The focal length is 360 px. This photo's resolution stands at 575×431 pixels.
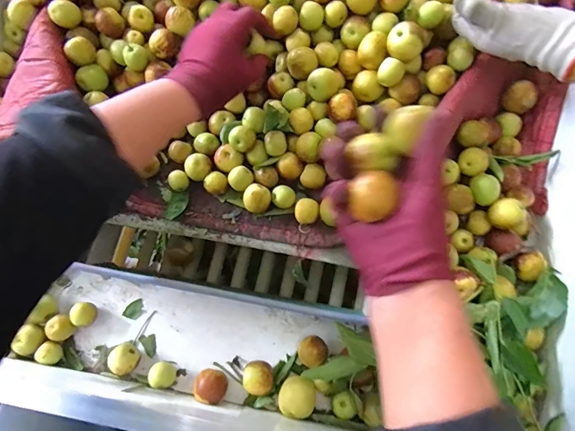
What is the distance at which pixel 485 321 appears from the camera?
0.380 m

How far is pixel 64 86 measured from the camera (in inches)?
18.13

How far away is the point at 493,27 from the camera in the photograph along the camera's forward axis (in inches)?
14.17

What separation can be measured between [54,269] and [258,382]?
23.2 cm

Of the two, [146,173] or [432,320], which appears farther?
[146,173]

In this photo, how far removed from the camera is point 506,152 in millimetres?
461

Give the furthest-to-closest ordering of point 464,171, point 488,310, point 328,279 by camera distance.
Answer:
point 328,279, point 464,171, point 488,310

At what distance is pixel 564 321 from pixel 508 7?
324 millimetres

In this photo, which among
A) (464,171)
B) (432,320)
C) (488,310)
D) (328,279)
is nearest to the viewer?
(432,320)

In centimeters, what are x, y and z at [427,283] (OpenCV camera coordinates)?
(10.1, 4.9, 26.0)

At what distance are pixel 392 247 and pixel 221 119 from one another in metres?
0.307

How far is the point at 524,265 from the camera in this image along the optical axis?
421mm

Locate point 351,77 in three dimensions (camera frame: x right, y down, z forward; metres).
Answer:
(0.084, -0.182, 0.478)

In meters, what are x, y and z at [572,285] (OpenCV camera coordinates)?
(0.299, 0.074, 0.381)

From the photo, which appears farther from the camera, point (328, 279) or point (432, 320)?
point (328, 279)

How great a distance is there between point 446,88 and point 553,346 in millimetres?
310

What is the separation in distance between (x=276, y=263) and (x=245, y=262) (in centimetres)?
4.9

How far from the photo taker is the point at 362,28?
459 mm

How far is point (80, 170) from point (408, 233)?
251mm

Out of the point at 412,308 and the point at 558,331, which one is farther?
the point at 558,331

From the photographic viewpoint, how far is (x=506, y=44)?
36.2cm

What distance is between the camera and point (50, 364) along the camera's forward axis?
1.358 feet

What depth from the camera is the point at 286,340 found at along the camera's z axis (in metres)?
0.434
